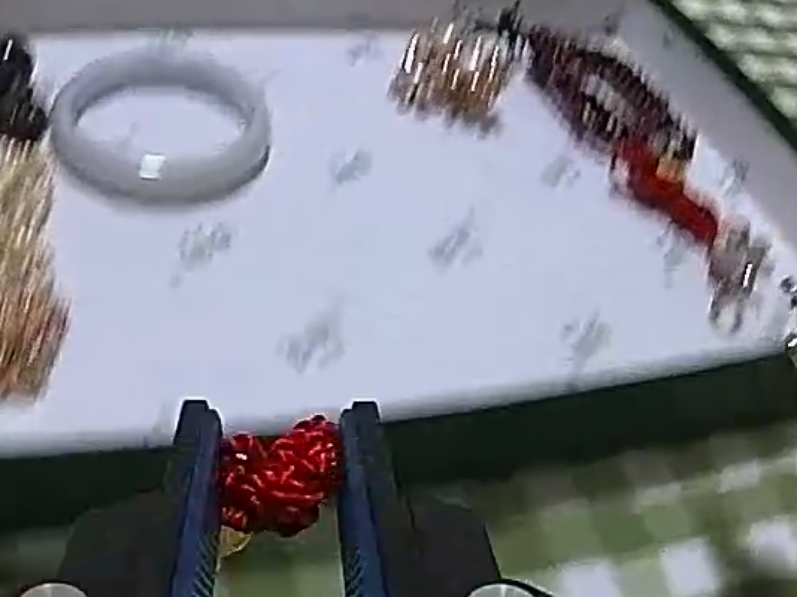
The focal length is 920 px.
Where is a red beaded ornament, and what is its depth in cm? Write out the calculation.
Location: (276, 478)
Edge pixels: (269, 434), (292, 535)
Apparent size = sqrt((292 - 269)^2 + (535 - 434)^2) = 104 px
Actual size ≈ 1.4 cm
Depth = focal length * actual size / apparent size = 920 * 1.4 / 104 = 12.4 cm
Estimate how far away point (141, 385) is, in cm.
21.6
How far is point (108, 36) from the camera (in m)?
0.33
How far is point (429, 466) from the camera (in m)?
0.20
